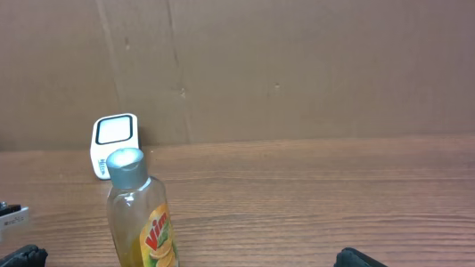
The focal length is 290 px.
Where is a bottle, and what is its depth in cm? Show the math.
Position in the image: (137, 206)
Edge pixels: (112, 237), (170, 224)
Apparent size = √((170 − 112)² + (237 − 224)²) = 59 px
Actual size ≈ 5.2 cm
Depth = focal length × actual size ÷ apparent size = 290 × 5.2 ÷ 59 = 25.6 cm
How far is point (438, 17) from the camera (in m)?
0.46
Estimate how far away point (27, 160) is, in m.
0.69
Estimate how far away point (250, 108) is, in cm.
59.7
